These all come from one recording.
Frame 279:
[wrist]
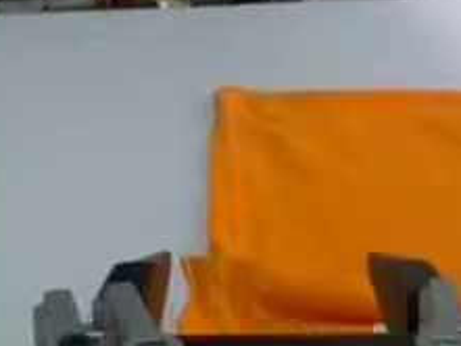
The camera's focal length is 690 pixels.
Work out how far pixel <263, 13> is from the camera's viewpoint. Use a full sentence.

The camera is separated from pixel <263, 13> by 0.715m.

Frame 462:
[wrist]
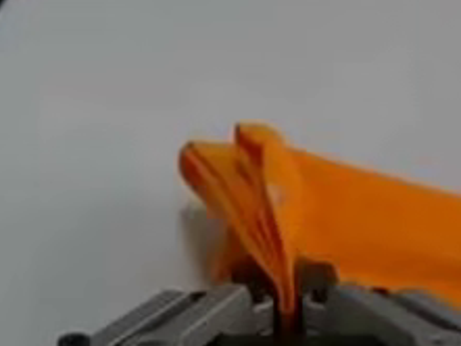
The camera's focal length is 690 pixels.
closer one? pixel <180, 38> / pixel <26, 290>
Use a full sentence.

Looking at pixel <180, 38> and pixel <26, 290>, the camera sits closer to pixel <26, 290>.

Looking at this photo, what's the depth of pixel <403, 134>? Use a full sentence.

From the lens, pixel <403, 134> is about 0.348m away.

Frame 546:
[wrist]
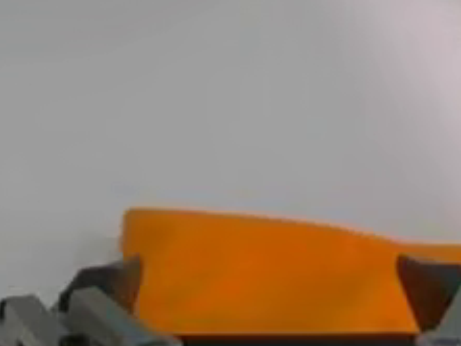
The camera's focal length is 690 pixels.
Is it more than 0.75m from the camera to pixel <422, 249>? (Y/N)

N

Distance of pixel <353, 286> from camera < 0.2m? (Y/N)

N

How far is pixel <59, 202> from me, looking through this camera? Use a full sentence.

The distance between the lens and pixel <59, 202> is 0.312m.

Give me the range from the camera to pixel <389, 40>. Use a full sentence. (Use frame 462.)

Seen from the camera, pixel <389, 40> lies at a depth of 0.423m.

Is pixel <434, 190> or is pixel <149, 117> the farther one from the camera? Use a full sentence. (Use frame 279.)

Between pixel <434, 190> and pixel <149, 117>, the more distant from the lens is pixel <149, 117>.

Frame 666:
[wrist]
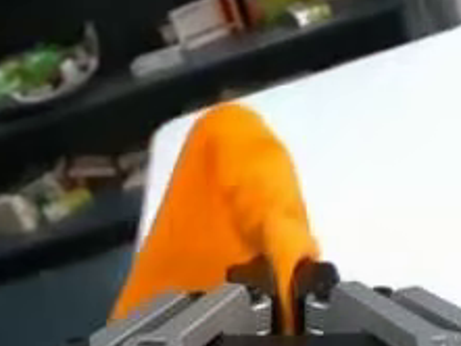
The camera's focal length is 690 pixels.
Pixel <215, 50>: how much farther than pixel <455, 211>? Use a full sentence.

Relative to the camera, pixel <215, 50> is deeper than pixel <455, 211> by 1.305m.

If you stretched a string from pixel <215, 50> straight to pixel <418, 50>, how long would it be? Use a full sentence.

A straight line from pixel <215, 50> to pixel <418, 50> would be 1.156m long.

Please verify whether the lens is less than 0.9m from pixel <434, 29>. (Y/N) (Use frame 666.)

N

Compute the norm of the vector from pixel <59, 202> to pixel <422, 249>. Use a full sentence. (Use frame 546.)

distance from pixel <59, 202> to pixel <422, 249> is roughly 0.177m

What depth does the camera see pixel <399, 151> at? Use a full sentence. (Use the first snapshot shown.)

The camera is separated from pixel <399, 151> by 0.462m.

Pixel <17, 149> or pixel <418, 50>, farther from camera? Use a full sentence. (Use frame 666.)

From the camera's viewpoint, the farther of pixel <17, 149> and pixel <418, 50> is pixel <17, 149>.

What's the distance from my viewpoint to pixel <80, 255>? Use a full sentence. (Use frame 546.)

The depth of pixel <80, 255> is 0.291m.

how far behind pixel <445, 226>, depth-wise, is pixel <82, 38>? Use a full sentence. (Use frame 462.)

How much farther pixel <82, 38> is than pixel <445, 226> from the camera: 0.110m.

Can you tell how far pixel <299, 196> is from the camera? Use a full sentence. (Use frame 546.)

The camera sees pixel <299, 196> at a depth of 0.359m.

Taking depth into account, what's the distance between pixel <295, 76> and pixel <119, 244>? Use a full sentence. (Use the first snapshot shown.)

The distance from pixel <295, 76> to pixel <119, 244> is 0.254m.

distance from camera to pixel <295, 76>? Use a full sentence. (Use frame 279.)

Pixel <295, 76> is at a depth of 0.576m.

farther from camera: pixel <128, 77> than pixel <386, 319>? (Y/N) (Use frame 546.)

Y

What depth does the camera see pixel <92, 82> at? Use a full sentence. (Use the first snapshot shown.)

From the look of it, pixel <92, 82> is 0.572m from the camera.

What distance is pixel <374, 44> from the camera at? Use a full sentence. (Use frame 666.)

The camera is separated from pixel <374, 44> by 1.862m.

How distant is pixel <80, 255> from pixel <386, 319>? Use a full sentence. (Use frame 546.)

A straight line from pixel <386, 319> to pixel <80, 255> would be 0.133m long.

